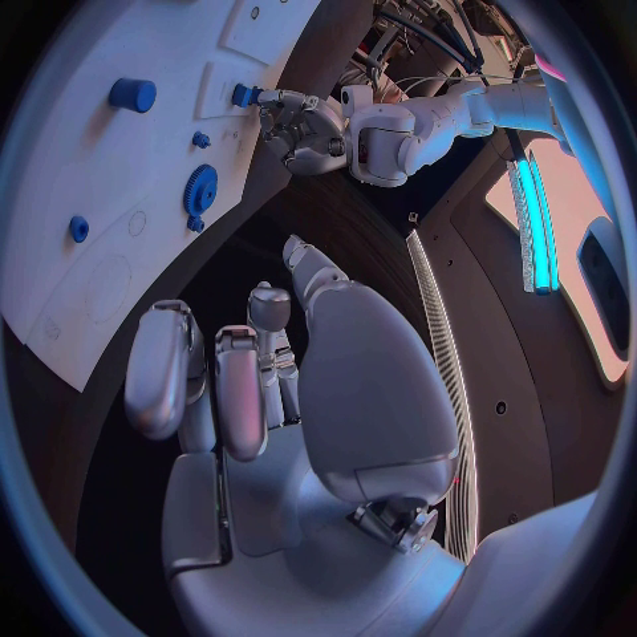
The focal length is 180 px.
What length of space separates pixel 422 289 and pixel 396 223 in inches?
39.27

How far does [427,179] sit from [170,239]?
3.12 metres

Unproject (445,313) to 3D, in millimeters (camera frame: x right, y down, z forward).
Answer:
(1476, -37, 1689)

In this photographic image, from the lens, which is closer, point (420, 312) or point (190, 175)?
point (190, 175)

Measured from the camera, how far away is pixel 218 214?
0.970 feet

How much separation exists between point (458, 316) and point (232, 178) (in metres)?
2.08

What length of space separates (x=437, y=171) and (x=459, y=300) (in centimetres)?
170.6

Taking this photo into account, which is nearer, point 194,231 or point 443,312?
point 194,231

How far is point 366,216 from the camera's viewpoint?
1.94 meters

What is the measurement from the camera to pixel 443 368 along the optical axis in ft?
4.92

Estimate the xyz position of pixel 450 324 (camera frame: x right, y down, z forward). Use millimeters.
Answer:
(1452, 56, 1571)

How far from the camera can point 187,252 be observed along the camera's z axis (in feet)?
0.86

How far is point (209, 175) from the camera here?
18.7cm

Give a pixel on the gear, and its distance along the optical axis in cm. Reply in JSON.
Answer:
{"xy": [199, 190], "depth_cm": 18.4}

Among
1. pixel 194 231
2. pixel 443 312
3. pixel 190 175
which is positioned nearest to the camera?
pixel 190 175

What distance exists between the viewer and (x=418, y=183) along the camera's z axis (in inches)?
83.64

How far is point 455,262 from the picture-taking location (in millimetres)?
1690

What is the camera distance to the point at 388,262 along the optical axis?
1808 millimetres
